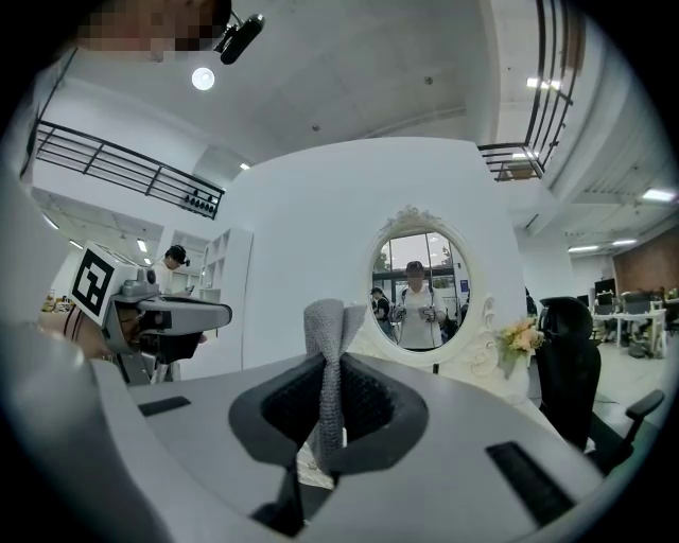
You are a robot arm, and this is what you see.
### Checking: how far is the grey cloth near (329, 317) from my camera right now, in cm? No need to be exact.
11

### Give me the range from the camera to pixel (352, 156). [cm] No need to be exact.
103

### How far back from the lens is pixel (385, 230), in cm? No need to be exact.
76

